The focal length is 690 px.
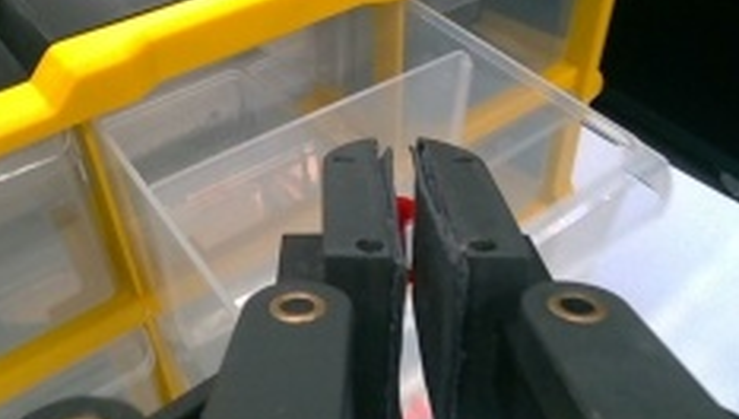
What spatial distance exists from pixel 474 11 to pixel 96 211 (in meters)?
0.179

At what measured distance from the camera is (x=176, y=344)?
0.276 metres

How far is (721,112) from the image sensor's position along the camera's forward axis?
745mm

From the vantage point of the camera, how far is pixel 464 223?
8.7 cm

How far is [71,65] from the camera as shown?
0.177 m

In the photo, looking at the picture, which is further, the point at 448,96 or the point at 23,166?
the point at 448,96

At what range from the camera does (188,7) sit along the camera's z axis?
200 mm

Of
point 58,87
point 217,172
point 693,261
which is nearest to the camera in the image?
point 58,87

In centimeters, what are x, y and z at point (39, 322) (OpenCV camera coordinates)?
(-11.1, 3.8, 22.8)

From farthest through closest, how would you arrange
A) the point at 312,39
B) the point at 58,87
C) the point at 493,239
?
the point at 312,39, the point at 58,87, the point at 493,239

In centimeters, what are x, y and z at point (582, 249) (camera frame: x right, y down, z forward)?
(5.9, 1.1, 19.9)

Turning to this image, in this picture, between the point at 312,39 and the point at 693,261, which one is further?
the point at 693,261

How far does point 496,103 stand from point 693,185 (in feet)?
1.441

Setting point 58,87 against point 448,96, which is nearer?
point 58,87

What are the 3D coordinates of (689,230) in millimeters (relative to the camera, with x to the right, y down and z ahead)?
(257, 15, 572)

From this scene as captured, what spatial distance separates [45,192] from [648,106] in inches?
29.57

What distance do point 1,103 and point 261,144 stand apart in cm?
7.2

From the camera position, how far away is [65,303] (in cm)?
23.0

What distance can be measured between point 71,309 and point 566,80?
0.264 metres

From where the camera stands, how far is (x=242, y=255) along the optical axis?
0.226m

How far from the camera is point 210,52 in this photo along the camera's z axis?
0.205 m

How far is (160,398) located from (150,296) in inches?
2.60

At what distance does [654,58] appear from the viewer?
77.8 cm
